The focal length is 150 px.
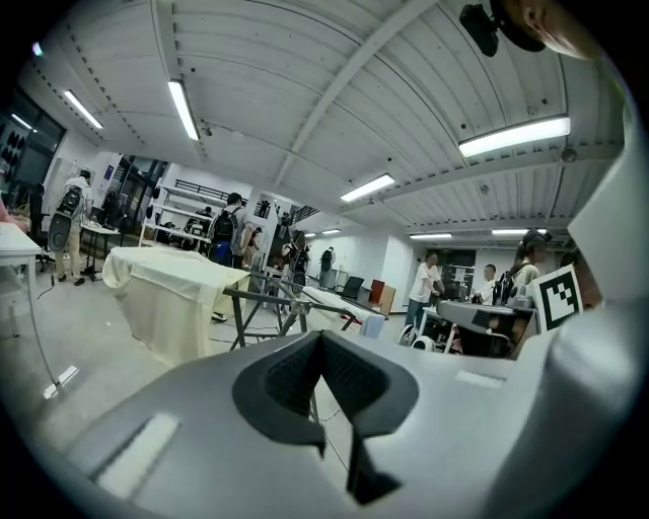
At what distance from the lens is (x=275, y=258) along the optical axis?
3.24 metres

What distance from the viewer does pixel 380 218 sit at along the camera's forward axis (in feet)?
15.06

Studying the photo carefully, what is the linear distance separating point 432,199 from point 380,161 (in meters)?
1.50

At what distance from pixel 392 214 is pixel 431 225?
48.35 inches

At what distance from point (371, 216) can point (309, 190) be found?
6.931 ft

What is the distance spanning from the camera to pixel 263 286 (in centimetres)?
321.0

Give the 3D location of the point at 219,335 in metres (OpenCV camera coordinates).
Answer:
(-1.167, 0.923, 1.488)

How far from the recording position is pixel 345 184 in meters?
3.22

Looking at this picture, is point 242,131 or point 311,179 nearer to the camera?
point 242,131

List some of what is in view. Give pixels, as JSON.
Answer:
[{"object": "rack", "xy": [269, 299]}]

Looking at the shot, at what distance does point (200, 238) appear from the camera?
258.9cm

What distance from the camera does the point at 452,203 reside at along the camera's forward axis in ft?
8.23

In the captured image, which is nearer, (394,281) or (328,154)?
(328,154)

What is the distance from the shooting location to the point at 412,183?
7.920 feet

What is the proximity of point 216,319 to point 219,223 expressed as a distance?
130.5 centimetres

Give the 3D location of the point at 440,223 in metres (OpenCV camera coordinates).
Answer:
(3.385, -0.920, 3.580)

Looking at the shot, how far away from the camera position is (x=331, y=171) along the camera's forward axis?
2783 mm

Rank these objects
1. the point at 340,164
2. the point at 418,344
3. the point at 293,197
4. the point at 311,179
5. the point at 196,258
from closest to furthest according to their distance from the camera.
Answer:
the point at 196,258
the point at 418,344
the point at 340,164
the point at 311,179
the point at 293,197
